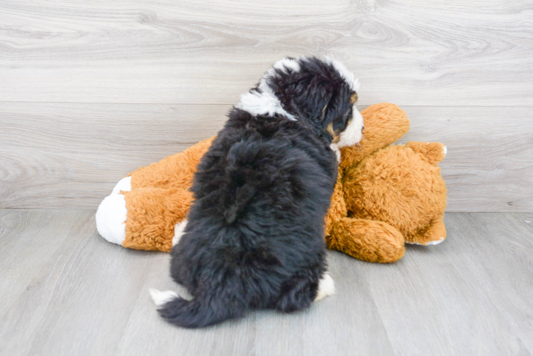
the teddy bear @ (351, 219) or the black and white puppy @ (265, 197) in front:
the black and white puppy
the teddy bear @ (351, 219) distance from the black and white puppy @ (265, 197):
169 mm
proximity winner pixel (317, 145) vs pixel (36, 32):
pixel (317, 145)
